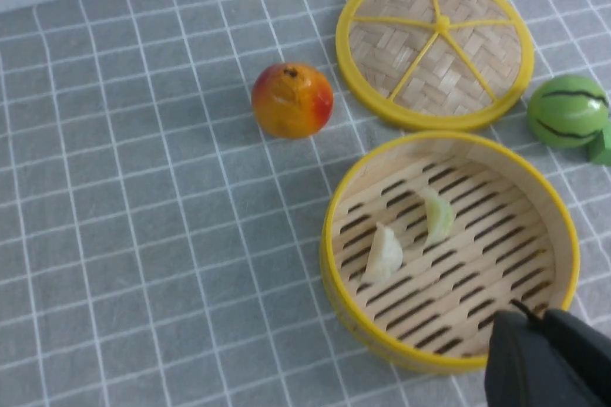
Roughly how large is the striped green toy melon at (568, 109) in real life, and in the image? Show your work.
Physical size: about 7.3 cm
Edge pixels: (568, 75), (568, 147)
Size in pixels = 147 - 75 = 72 px
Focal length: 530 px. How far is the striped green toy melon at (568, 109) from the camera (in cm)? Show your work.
Distance = focal length * physical size / size in pixels = 530 * 7.3 / 72 = 53.7 cm
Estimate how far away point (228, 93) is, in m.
0.587
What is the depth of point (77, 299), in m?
0.485
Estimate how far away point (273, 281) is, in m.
0.504
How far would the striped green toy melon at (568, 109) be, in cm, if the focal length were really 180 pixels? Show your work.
Distance = focal length * physical size / size in pixels = 180 * 7.3 / 72 = 18.2 cm
